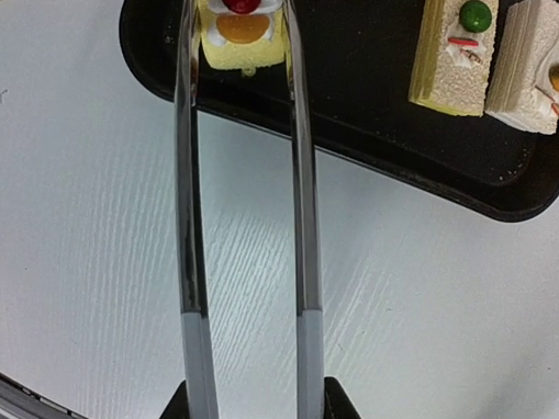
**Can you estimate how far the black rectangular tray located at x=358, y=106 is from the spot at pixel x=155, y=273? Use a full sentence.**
In the real scene, the spot at pixel x=155, y=273 and the black rectangular tray located at x=358, y=106 are separated by 0.143 meters, point to point.

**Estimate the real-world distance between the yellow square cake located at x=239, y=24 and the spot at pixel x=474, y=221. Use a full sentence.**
From the yellow square cake located at x=239, y=24 to the spot at pixel x=474, y=221 it is 0.160 meters.

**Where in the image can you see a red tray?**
I can't see the red tray here.

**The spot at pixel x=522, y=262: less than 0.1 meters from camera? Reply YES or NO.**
NO

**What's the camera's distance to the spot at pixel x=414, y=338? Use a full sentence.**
Seen from the camera, the spot at pixel x=414, y=338 lies at a depth of 0.212 meters.

